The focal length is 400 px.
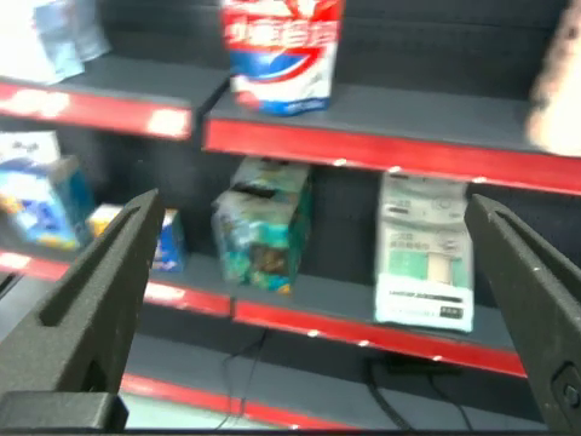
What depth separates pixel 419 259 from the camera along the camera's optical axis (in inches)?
29.44

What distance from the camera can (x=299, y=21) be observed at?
47.0 cm

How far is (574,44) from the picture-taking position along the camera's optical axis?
16.31 inches

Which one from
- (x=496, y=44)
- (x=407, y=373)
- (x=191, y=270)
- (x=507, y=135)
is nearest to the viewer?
(x=507, y=135)

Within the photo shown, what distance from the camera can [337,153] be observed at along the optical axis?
0.505 metres

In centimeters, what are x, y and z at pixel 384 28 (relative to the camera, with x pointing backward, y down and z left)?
(-67.7, -32.0, -15.8)

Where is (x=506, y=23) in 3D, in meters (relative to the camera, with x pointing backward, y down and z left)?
(-0.633, -0.307, -0.341)

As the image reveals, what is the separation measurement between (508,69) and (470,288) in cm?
37.9

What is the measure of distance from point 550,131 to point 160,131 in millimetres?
478

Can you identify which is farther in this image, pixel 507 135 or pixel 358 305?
pixel 358 305

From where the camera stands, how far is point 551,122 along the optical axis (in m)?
0.453

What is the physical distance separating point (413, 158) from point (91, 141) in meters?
0.784

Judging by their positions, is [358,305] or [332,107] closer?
[332,107]

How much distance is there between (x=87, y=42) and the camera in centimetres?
63.1

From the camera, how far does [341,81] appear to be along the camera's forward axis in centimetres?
60.7

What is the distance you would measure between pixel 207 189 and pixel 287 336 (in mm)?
456

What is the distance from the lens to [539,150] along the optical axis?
46.5 centimetres

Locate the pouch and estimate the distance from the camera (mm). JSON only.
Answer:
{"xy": [282, 49], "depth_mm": 487}
